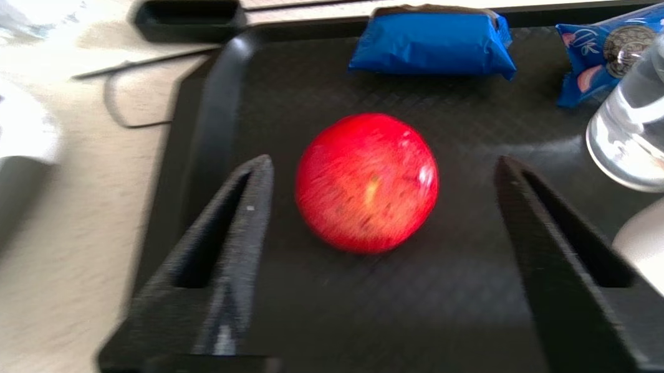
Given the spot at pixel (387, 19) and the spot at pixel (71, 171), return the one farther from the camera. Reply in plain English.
That's the spot at pixel (71, 171).

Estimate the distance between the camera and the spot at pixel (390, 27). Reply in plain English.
It's about 27.2 centimetres away.

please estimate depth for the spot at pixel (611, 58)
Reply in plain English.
Depth: 24.3 centimetres.

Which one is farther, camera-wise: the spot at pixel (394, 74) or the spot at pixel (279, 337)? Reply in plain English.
I'd go with the spot at pixel (394, 74).

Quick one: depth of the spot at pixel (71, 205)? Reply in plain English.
I'd estimate 32.4 centimetres.

